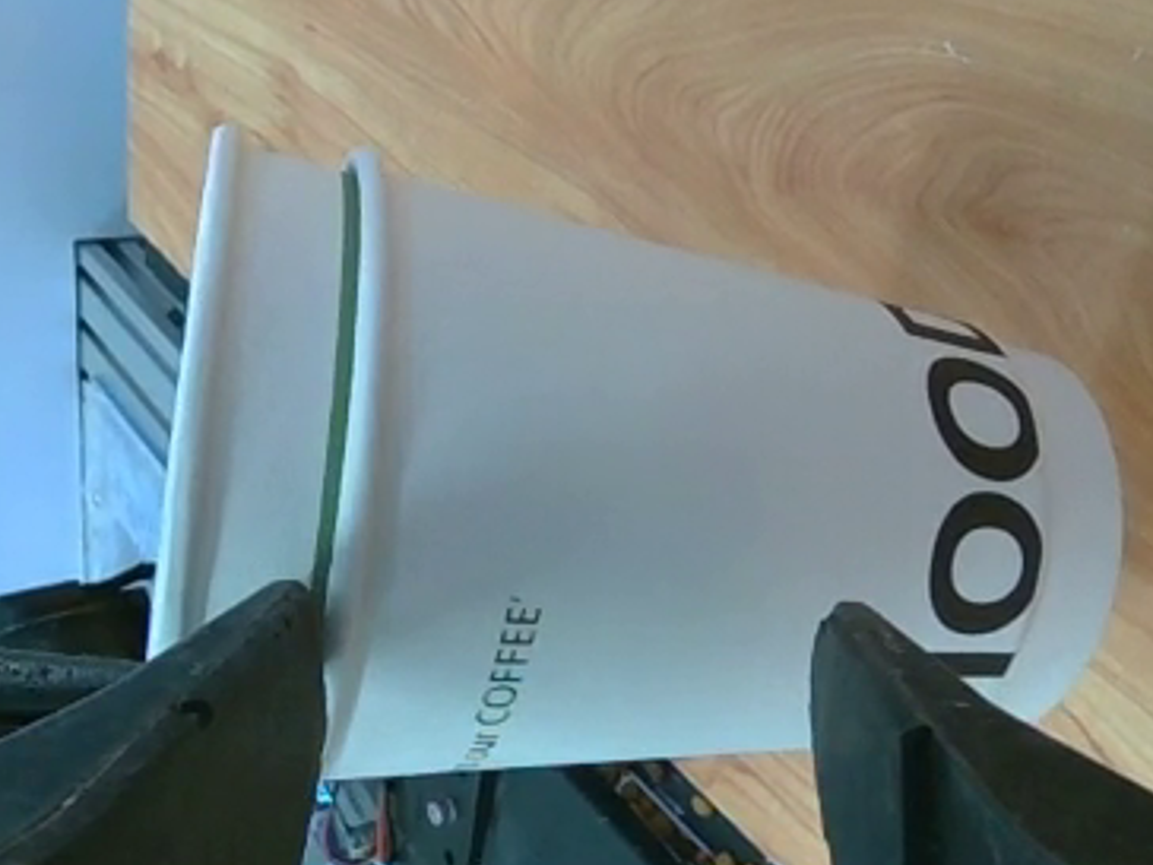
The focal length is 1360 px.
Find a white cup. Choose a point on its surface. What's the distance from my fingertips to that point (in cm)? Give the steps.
Where the fingertips would meet: at (565, 613), depth: about 14.9 cm
White cup: at (590, 448), depth: about 15.9 cm
Ahead = object depth - fingertip depth = 15.9 - 14.9 = 1.0 cm
Right of the fingertips: about 0.3 cm
Down from the fingertips: about -1.8 cm
Straight-line distance = sqrt(ahead^2 + right^2 + down^2) = sqrt(1.0^2 + 0.3^2 + (-1.8)^2) = 2.1 cm
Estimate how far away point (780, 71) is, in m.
0.291
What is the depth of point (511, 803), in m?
0.438
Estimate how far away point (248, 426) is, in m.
0.145
